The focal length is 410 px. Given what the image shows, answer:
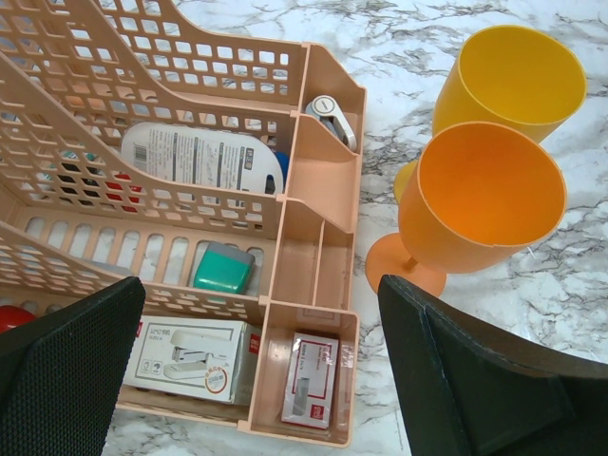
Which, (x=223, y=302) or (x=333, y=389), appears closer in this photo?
(x=223, y=302)

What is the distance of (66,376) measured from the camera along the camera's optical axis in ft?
0.30

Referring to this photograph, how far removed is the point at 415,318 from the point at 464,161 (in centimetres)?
19.4

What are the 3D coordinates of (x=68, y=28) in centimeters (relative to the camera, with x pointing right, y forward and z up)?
(-16.9, 28.5, 14.3)

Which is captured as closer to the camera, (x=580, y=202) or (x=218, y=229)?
(x=218, y=229)

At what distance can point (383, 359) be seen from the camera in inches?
13.99

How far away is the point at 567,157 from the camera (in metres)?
0.45

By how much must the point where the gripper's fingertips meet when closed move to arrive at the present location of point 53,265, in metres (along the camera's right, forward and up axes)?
(-0.155, 0.122, -0.005)

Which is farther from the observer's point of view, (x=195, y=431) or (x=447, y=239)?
(x=195, y=431)

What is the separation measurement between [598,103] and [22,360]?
0.59 meters

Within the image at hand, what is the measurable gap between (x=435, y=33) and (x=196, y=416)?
503mm

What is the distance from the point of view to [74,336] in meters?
0.10

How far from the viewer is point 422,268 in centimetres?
38.5

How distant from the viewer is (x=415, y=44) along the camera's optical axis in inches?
20.11

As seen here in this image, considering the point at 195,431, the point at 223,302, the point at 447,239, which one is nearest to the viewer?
the point at 447,239

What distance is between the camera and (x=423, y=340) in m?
0.11

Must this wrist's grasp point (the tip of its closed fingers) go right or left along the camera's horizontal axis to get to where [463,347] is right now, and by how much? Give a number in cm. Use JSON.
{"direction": "right", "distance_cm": 4.9}

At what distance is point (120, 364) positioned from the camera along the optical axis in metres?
0.12

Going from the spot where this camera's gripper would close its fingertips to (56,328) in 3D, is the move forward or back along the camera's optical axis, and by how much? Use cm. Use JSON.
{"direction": "back", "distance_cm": 5.9}

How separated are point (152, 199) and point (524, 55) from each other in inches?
11.93

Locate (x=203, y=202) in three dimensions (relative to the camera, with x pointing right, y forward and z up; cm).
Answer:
(-8.2, 33.2, 2.0)

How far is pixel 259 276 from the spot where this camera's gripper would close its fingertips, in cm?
22.6

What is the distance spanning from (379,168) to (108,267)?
28.2cm

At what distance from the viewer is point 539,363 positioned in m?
0.07

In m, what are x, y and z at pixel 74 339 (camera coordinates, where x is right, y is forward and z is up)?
(-0.055, 0.095, -0.027)

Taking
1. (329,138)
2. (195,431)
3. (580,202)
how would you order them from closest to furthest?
(195,431)
(329,138)
(580,202)

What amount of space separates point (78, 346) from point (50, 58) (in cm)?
30.8
